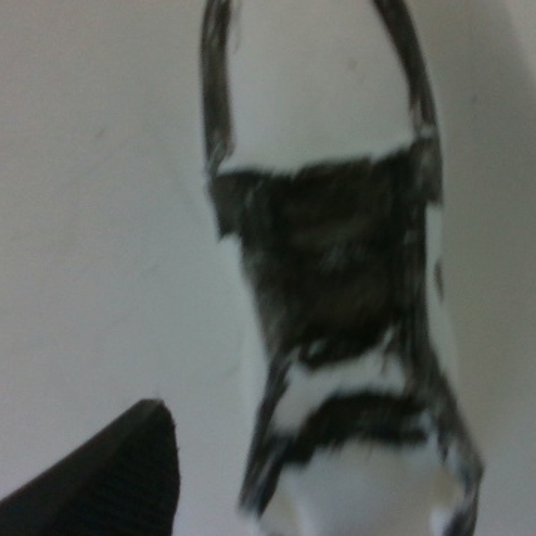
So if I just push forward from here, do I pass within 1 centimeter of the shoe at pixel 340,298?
no
